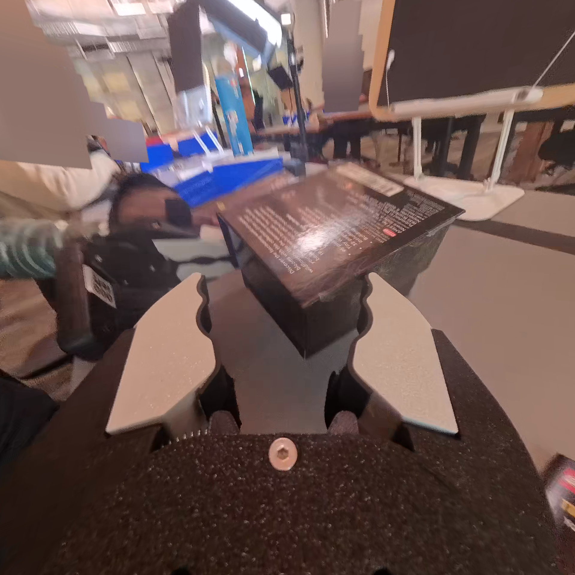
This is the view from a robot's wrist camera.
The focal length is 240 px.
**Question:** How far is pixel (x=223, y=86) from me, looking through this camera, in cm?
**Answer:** From the lens, pixel (x=223, y=86) is about 76.4 centimeters away.

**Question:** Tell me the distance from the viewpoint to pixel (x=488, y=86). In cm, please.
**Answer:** Seen from the camera, pixel (x=488, y=86) lies at a depth of 34.0 centimeters.

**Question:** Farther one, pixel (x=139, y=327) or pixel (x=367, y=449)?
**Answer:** Ranking pixel (x=139, y=327) and pixel (x=367, y=449) by depth, the farther comes out as pixel (x=139, y=327).

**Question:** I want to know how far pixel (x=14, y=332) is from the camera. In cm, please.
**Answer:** From the lens, pixel (x=14, y=332) is about 170.2 centimeters away.

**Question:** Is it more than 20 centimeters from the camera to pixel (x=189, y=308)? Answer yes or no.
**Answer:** no

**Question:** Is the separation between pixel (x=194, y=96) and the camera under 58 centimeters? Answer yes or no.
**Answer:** no

